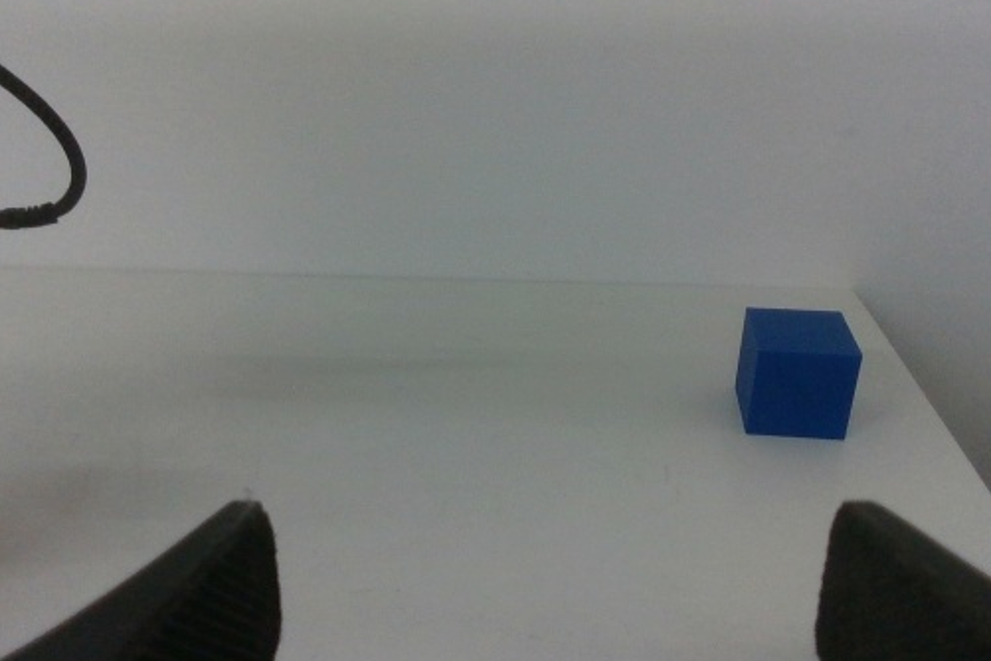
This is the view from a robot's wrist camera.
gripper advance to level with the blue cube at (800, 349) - 32 cm
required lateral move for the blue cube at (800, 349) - right
